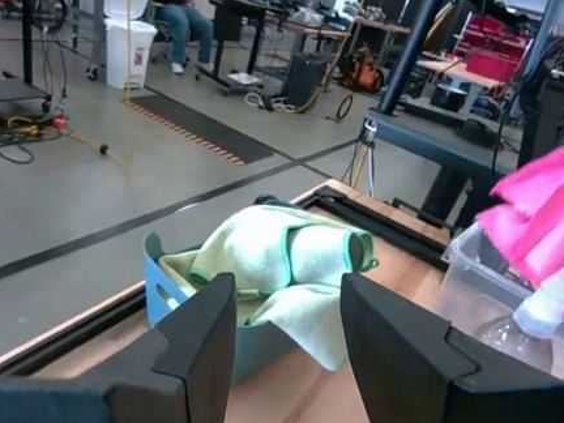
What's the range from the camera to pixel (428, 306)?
73.4 cm
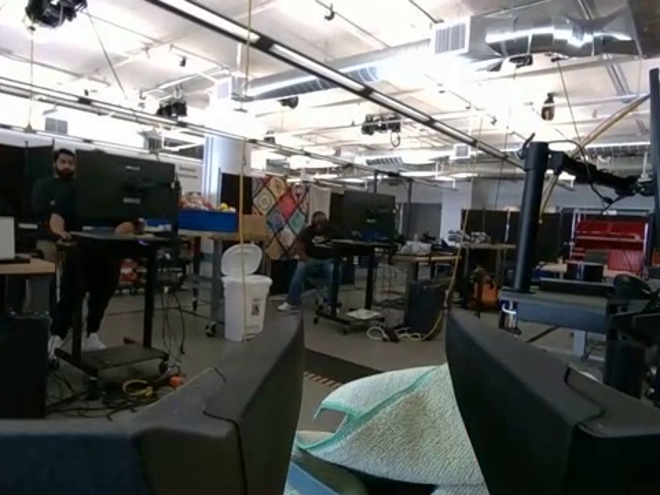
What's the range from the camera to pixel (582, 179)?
120.9 cm
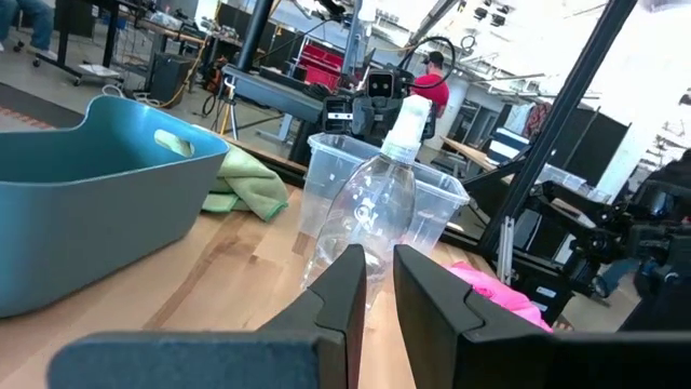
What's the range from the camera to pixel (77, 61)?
410.4 cm
